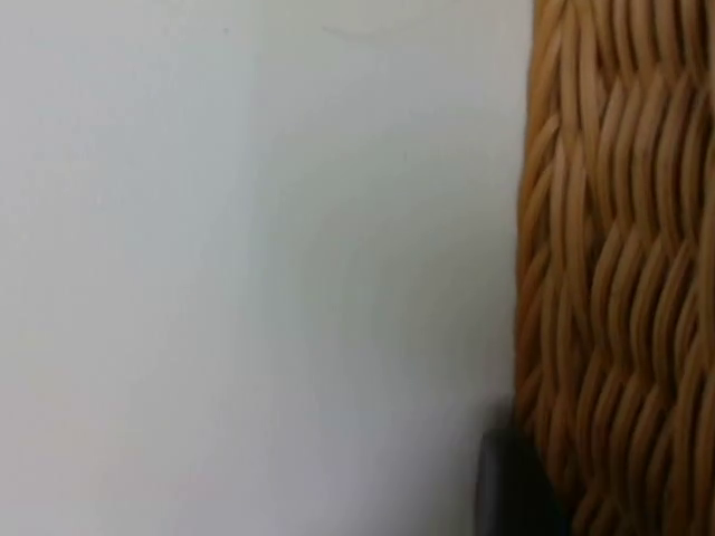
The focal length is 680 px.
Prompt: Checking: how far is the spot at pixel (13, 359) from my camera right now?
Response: Estimated at 4.0 inches.

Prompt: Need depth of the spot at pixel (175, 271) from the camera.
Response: Roughly 4.4 inches from the viewpoint.

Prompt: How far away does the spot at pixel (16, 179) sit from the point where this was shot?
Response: I'd say 3.9 inches.

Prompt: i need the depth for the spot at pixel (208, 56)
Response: Looks like 4.3 inches.

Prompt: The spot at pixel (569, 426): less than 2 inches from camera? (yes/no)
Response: no

